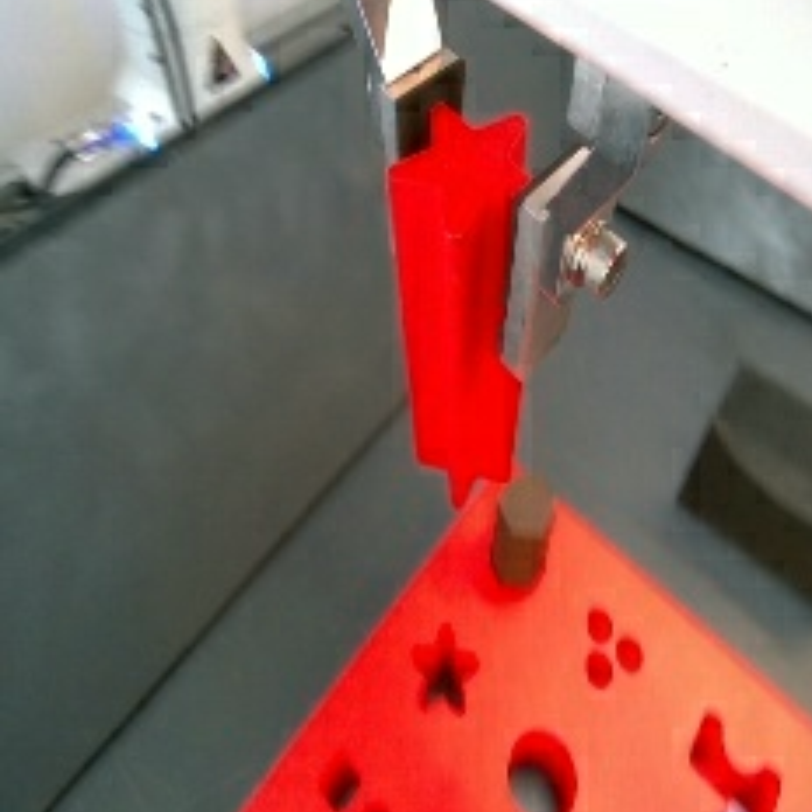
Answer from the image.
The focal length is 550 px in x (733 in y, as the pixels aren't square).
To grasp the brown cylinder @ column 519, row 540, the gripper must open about 29 mm.
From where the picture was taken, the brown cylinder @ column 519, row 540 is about 301 mm away.
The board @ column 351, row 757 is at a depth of 289 mm.
